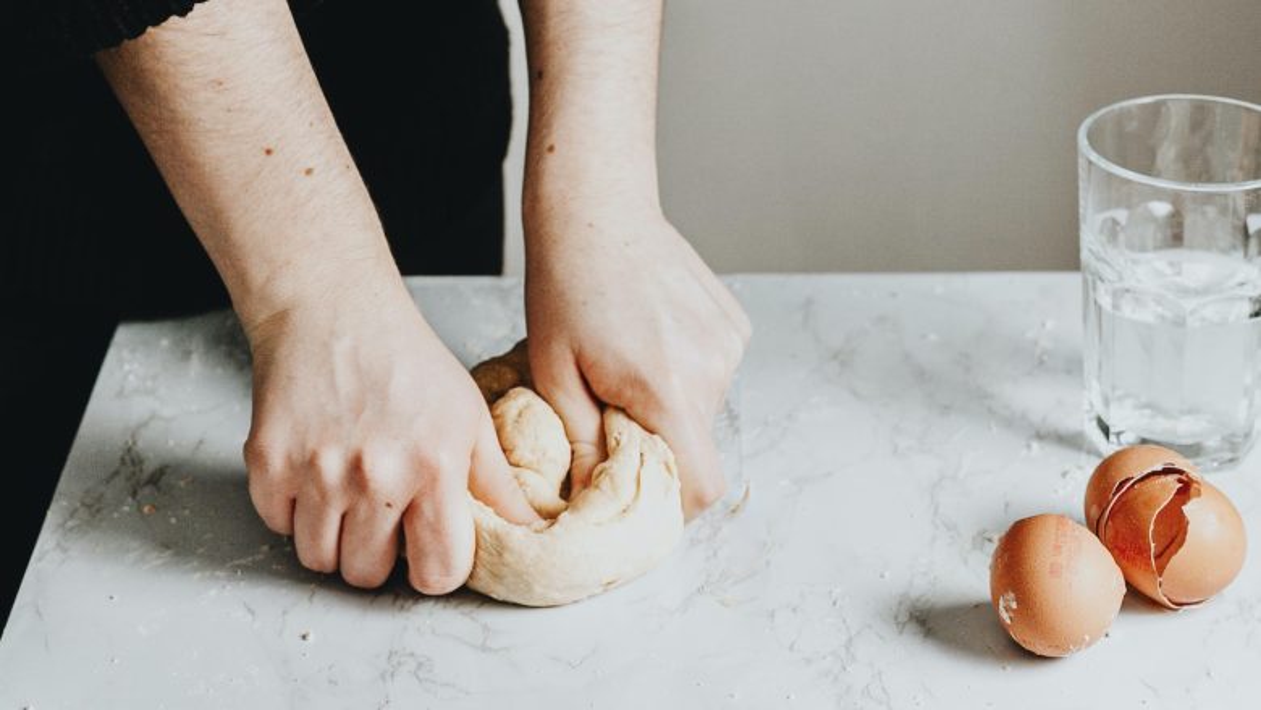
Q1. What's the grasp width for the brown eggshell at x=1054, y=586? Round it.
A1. 5 centimetres

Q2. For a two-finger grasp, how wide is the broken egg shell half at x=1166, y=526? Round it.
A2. 4 centimetres

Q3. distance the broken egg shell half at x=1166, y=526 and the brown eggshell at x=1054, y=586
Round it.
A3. 6 centimetres

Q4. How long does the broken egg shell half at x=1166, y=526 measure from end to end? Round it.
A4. 6 centimetres

